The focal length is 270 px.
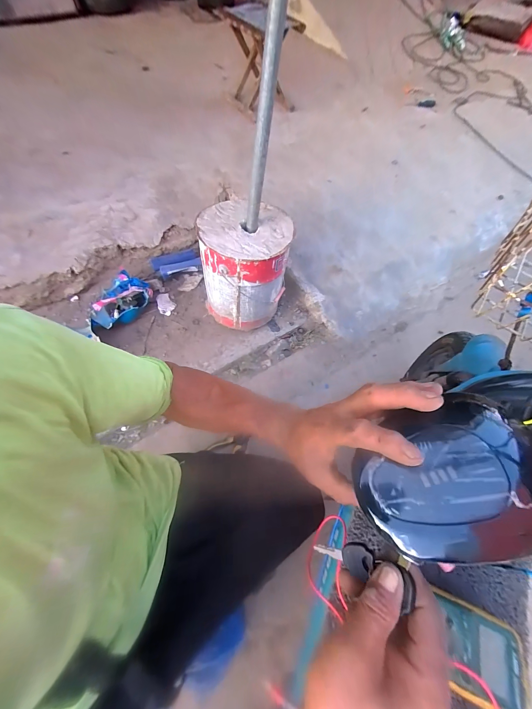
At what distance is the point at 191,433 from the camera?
34.38 inches

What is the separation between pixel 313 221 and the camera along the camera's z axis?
115.4 cm

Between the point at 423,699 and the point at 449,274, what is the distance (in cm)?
138.4

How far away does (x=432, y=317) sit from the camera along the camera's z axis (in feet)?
3.65

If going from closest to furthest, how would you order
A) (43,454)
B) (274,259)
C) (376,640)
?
(376,640) < (43,454) < (274,259)

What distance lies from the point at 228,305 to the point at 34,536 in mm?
759

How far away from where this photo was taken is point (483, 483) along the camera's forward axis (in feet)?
0.63

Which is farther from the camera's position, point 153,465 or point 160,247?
point 160,247

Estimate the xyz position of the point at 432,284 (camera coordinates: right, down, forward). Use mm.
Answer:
(730, -309, 1165)

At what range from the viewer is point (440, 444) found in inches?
8.26

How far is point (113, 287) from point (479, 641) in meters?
1.25

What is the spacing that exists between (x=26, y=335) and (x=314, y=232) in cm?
113.1

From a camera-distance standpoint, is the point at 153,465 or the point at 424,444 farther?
the point at 153,465

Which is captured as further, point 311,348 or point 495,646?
point 311,348

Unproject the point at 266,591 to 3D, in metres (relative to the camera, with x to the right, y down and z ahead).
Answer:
(0.002, 0.596, 0.667)

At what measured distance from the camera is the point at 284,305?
3.575 feet

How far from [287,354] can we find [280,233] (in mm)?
426

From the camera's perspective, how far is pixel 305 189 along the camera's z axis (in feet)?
3.87

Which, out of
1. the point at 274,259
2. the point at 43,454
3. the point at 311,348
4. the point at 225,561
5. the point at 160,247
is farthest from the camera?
the point at 160,247

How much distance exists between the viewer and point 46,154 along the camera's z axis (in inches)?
45.07

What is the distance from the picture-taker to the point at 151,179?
1158 millimetres

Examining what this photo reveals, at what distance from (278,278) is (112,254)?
691mm

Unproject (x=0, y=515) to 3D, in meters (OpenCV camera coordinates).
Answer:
(-0.178, 0.108, 0.177)
